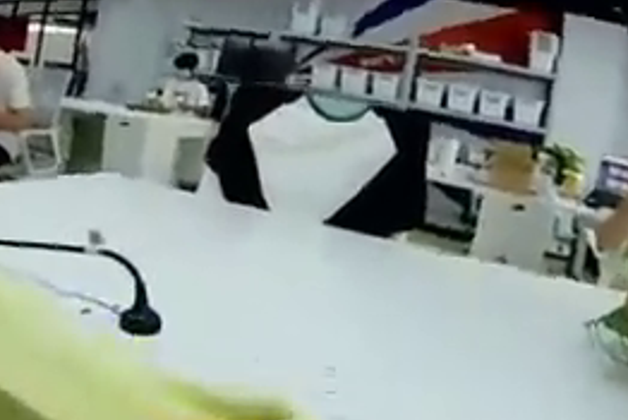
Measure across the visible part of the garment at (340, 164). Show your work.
Real size ≈ 45.9 cm
Opposite edges: (214, 141), (426, 180)
Apparent size = √((426 − 214)² + (180 − 141)²) = 216 px
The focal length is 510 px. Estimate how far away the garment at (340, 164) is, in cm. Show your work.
Depth = focal length × real size / apparent size = 510 × 45.9 / 216 = 108.4 cm
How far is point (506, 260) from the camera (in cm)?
252.8
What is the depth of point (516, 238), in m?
2.50
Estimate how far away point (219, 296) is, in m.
0.53
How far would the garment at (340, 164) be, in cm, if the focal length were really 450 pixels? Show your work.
Depth = focal length × real size / apparent size = 450 × 45.9 / 216 = 95.6 cm
